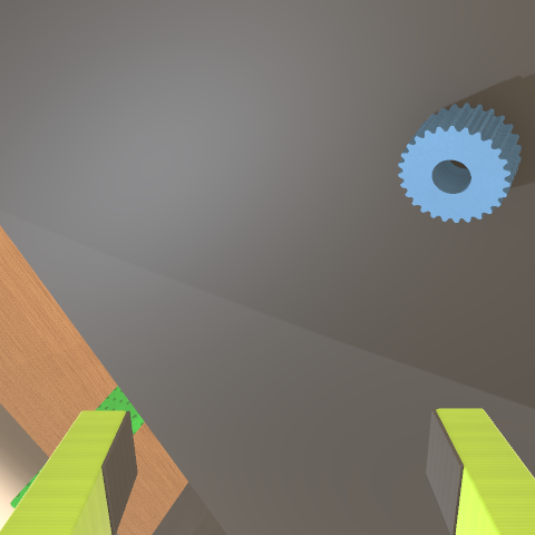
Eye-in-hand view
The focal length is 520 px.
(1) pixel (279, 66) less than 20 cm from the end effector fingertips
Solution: Yes
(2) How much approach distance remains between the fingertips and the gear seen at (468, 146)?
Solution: That'd be 3.9 cm.
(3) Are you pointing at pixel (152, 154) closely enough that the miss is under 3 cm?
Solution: No
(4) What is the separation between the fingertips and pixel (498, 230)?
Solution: About 9.0 cm.
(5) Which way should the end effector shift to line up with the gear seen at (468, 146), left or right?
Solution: For the gear seen at (468, 146), it's right.
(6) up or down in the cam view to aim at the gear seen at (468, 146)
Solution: Direction: up.
